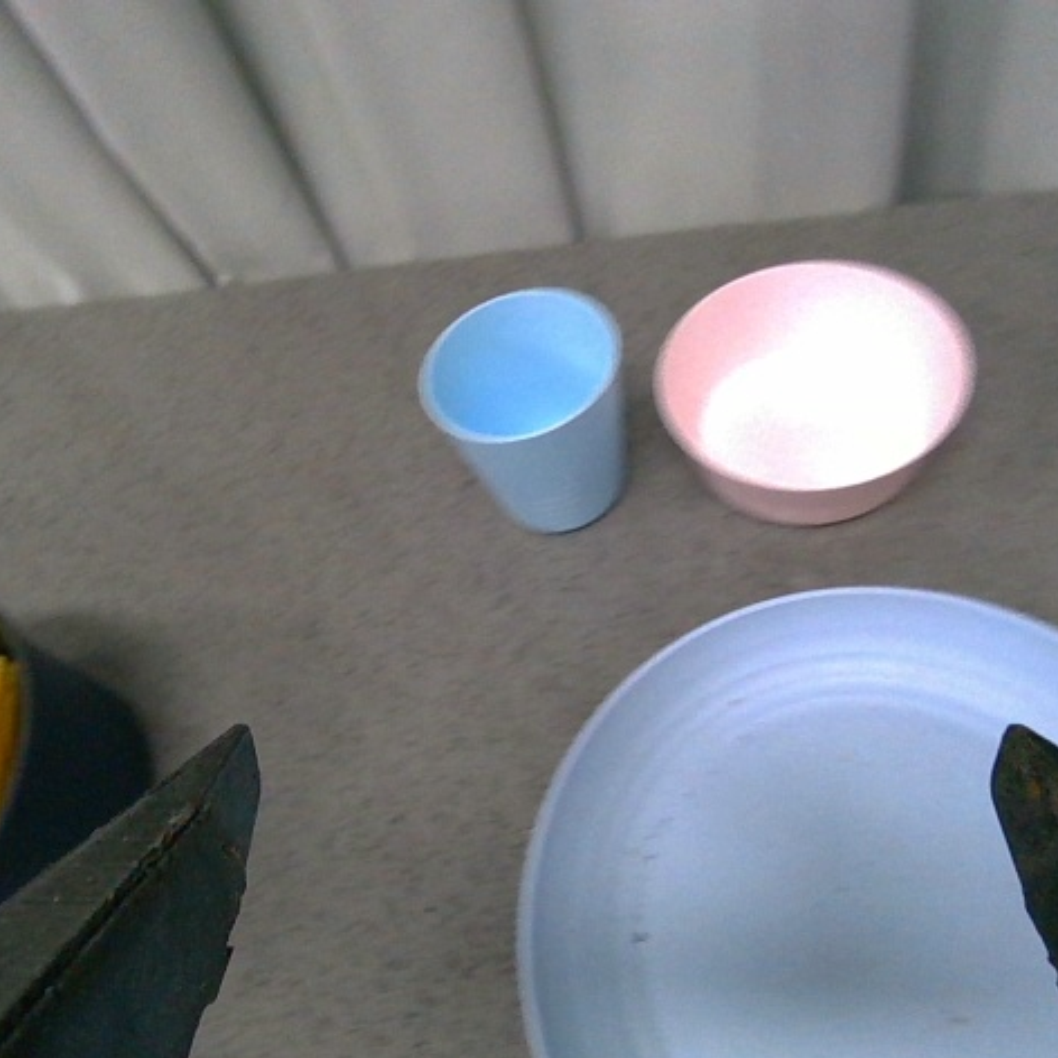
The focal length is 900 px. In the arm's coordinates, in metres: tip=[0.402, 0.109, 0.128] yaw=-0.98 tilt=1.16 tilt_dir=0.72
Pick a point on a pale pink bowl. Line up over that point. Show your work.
Pale pink bowl: pixel (812, 379)
Where the gripper would land: (752, 1023)
Offset right in the image ≈ 0.060 m
Offset up in the image ≈ 0.254 m
Image right, in the arm's axes = (cos(yaw), sin(yaw)) = (cos(-0.98), sin(-0.98)) = (0.557, -0.830)
Image up, in the arm's axes = (-sin(yaw), cos(yaw)) = (0.830, 0.557)
Move = offset right × image right + offset up × image up = 0.060 × (0.557, -0.830) + 0.254 × (0.830, 0.557) = (0.244, 0.092) m
New position = tip + move = (0.402, 0.109) + (0.244, 0.092) = (0.646, 0.201) m
Distance to move = √(0.244² + 0.092²) = 0.261 m
Lined up already (within 0.02 m)? 0.261 ≥ 0.02, so no
